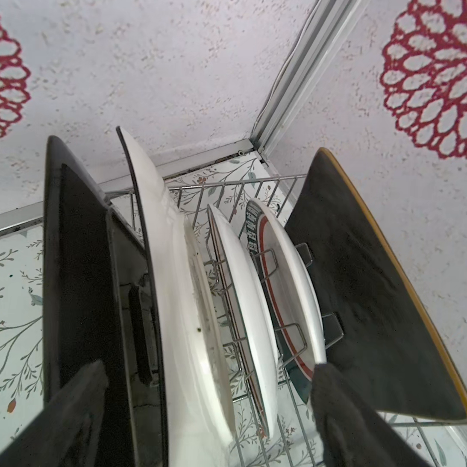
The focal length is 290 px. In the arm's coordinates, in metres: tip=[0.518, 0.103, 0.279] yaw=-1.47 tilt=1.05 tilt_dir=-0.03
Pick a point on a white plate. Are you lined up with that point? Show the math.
White plate: at (248, 303)
Where the gripper would land, going straight down: (186, 390)
Offset right in the image ≈ 0.046 m
Offset up in the image ≈ 0.051 m
Image right, in the arm's axes = (cos(yaw), sin(yaw)) = (cos(-1.47), sin(-1.47)) = (0.101, -0.995)
Image up, in the arm's axes = (-sin(yaw), cos(yaw)) = (0.995, 0.101)
Move = offset right * image right + offset up * image up = 0.046 * (0.101, -0.995) + 0.051 * (0.995, 0.101) = (0.055, -0.041) m
Goal = tip + move = (0.518, 0.103) + (0.055, -0.041) = (0.573, 0.062) m
Length of the move = sqrt(0.055^2 + (-0.041)^2) = 0.069 m
Lined up (within 0.02 m)? 0.069 >= 0.02, so no
